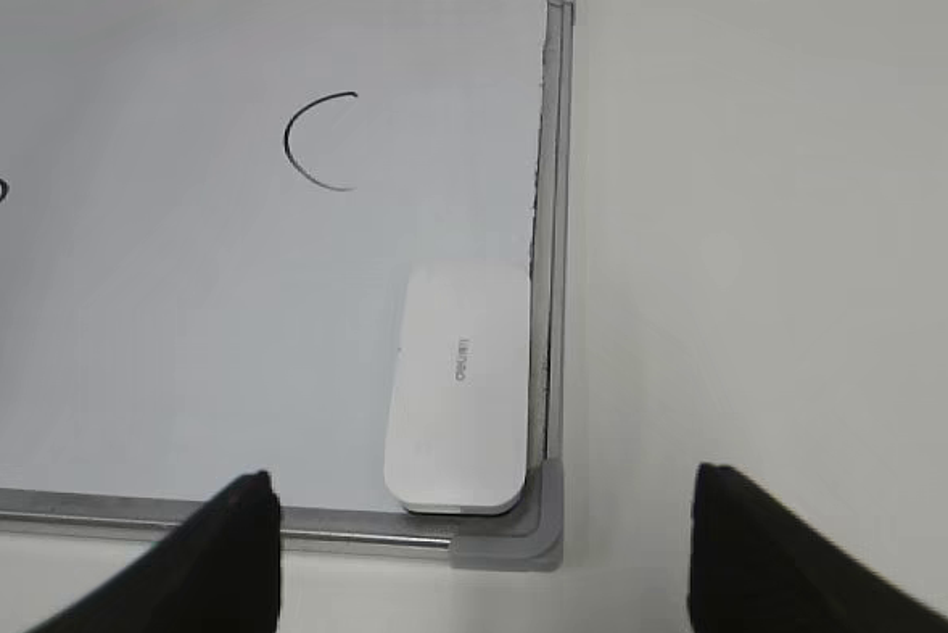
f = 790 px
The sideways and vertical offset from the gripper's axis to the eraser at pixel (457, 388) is 0.7 cm to the left and 8.6 cm down.
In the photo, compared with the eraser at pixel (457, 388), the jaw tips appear lower.
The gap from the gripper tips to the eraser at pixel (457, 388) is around 23.4 cm.
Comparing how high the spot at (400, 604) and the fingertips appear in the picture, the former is lower.
